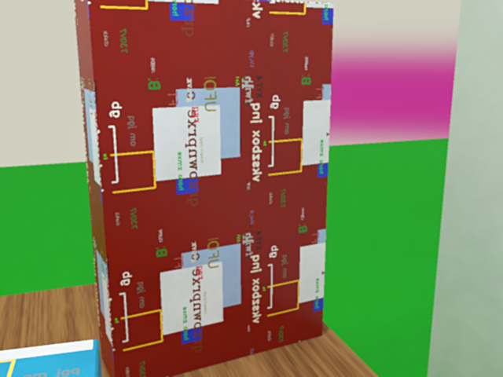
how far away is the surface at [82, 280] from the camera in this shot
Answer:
Roughly 223.8 centimeters from the viewpoint.
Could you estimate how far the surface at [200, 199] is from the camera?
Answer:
40.0 centimeters.
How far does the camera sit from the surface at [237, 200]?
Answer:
It's 41.4 centimeters away.
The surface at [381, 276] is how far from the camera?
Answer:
Depth: 226.8 centimeters.
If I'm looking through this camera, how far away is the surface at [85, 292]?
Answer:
Roughly 57.1 centimeters.
